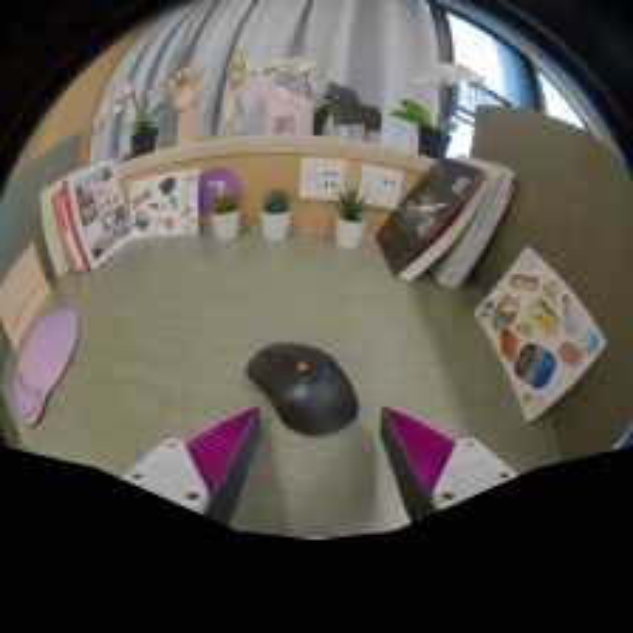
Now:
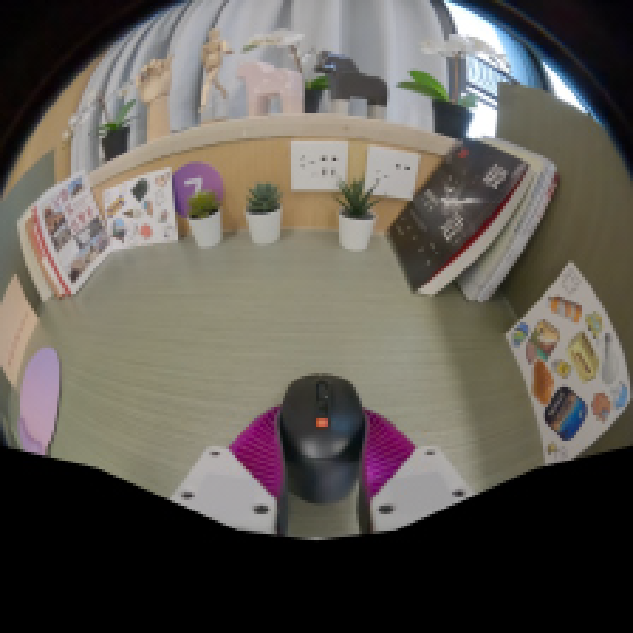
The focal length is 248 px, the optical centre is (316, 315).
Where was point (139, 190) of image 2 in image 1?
[167, 186]
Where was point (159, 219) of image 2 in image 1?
[182, 213]
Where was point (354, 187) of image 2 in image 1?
[350, 196]
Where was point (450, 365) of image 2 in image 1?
[424, 326]
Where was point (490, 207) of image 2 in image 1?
[454, 208]
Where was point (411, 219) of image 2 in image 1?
[395, 224]
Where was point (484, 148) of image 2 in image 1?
[455, 164]
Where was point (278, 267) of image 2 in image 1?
[286, 255]
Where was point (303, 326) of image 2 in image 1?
[307, 294]
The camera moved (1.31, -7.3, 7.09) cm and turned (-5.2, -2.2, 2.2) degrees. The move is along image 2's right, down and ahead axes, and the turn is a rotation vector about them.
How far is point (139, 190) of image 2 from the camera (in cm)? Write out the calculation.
In image 1: (167, 186)
Lens distortion: too large to triangulate
Depth ≈ 34.0 cm
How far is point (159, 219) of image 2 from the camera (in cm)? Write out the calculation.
In image 1: (182, 213)
Lens distortion: too large to triangulate
Depth ≈ 38.2 cm
